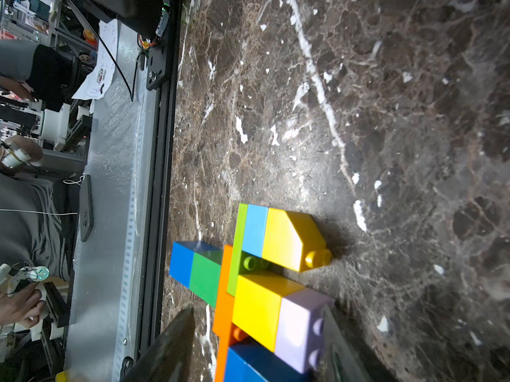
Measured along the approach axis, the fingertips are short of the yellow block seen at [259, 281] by 1.7 in.
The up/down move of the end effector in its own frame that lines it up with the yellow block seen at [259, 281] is 1.0 in down.
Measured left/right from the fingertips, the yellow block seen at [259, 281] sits 0.1 in right.
